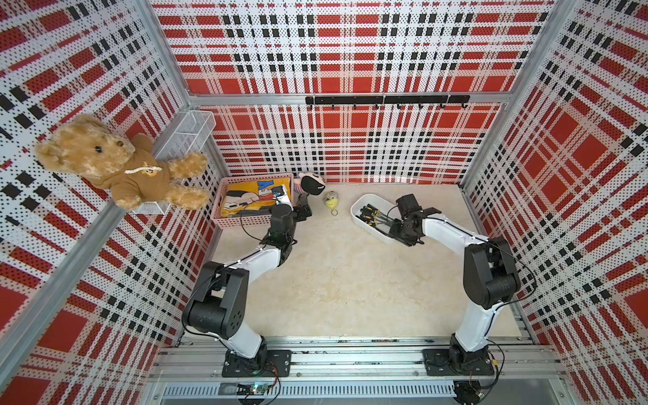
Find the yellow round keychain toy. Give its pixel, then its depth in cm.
(330, 199), 111.7 cm
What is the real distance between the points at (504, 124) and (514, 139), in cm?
7.9
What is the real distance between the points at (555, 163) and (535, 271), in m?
0.365
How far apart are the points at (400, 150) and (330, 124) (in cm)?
35.2
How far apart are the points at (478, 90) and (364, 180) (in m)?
0.607
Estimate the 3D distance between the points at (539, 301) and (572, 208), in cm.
33.2
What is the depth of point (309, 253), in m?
0.996
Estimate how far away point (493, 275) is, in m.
0.516
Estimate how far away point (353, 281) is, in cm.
91.8
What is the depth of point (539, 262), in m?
0.825
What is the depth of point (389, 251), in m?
1.007
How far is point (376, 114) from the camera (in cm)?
99.6
